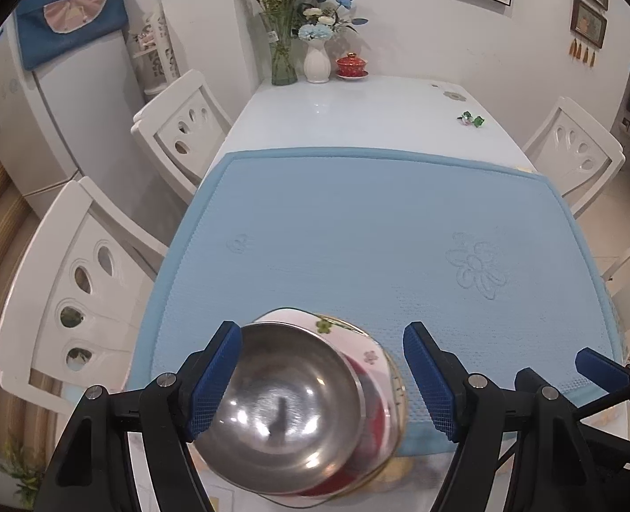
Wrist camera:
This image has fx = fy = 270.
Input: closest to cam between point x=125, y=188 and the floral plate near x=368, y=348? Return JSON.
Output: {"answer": "floral plate near x=368, y=348"}
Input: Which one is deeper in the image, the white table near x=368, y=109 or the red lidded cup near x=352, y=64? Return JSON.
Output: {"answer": "red lidded cup"}
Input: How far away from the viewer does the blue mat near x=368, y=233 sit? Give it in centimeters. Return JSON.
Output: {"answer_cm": 37.5}
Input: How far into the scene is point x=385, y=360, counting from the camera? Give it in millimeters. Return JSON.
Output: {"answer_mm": 227}
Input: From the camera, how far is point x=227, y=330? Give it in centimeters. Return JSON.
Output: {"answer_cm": 10.3}
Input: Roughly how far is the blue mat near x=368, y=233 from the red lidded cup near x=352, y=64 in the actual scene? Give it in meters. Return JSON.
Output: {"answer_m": 0.697}
